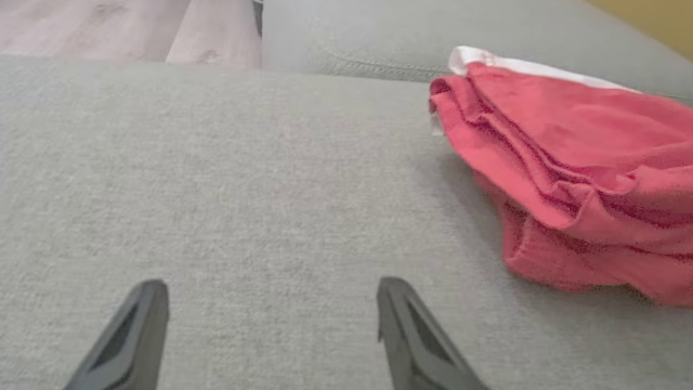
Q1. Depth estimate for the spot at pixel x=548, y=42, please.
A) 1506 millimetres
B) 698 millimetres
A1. B)

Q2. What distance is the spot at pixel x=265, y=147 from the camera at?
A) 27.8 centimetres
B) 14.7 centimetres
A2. A)

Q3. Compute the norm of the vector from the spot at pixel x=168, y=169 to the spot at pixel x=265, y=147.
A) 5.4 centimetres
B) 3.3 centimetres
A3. A)

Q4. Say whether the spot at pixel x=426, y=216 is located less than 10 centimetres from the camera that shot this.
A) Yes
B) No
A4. B)

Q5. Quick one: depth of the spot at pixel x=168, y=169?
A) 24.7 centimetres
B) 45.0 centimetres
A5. A)

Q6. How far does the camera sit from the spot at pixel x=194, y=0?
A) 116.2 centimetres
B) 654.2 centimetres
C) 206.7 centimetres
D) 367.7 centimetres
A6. C)

